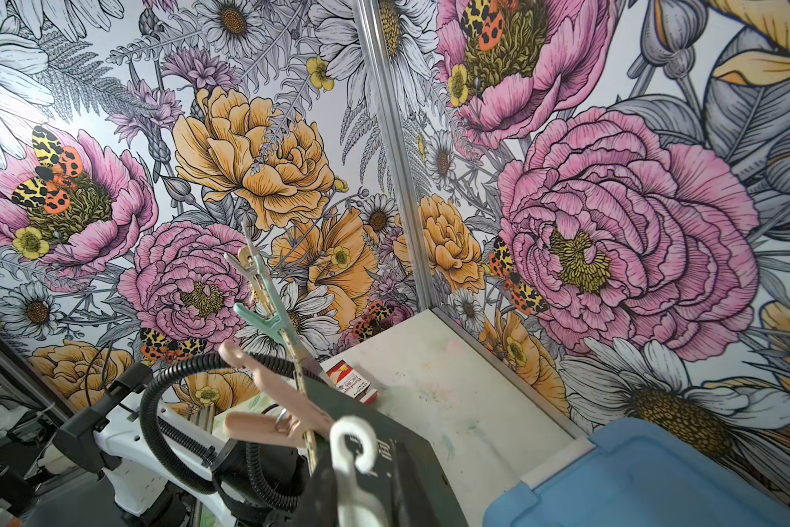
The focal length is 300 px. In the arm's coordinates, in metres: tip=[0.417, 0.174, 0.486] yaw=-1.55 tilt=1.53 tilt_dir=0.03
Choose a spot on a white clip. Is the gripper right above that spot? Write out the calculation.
White clip: at (361, 514)
Spot straight below the gripper: (363, 457)
Gap right in the image ≈ 0.001 m
Gap up in the image ≈ -0.016 m
Image right, in the arm's axes = (cos(yaw), sin(yaw)) = (cos(-1.55), sin(-1.55)) = (0.021, -1.000)
Image up, in the arm's axes = (-sin(yaw), cos(yaw)) = (1.000, 0.021)
Move = gap right · image right + gap up · image up = 0.001 · (0.021, -1.000) + (-0.016) · (1.000, 0.021) = (-0.016, -0.001) m
Goal = tip + move = (0.417, 0.174) + (-0.016, -0.001) = (0.401, 0.173) m
Length of the move = √((-0.016)² + (-0.001)²) = 0.016 m
Lined up (within 0.02 m)? 0.016 < 0.02, so yes
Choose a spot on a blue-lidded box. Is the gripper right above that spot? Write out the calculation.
Blue-lidded box: at (636, 489)
Spot straight below the gripper: (363, 457)
Gap right in the image ≈ 0.207 m
Gap up in the image ≈ 0.123 m (measured in the arm's xy plane; from this camera angle, the point appears below the landing spot)
Image right, in the arm's axes = (cos(yaw), sin(yaw)) = (cos(-1.55), sin(-1.55)) = (0.021, -1.000)
Image up, in the arm's axes = (-sin(yaw), cos(yaw)) = (1.000, 0.021)
Move = gap right · image right + gap up · image up = 0.207 · (0.021, -1.000) + 0.123 · (1.000, 0.021) = (0.127, -0.204) m
Goal = tip + move = (0.417, 0.174) + (0.127, -0.204) = (0.544, -0.030) m
Length of the move = √(0.127² + (-0.204)²) = 0.240 m
Lined up (within 0.02 m)? 0.240 ≥ 0.02, so no
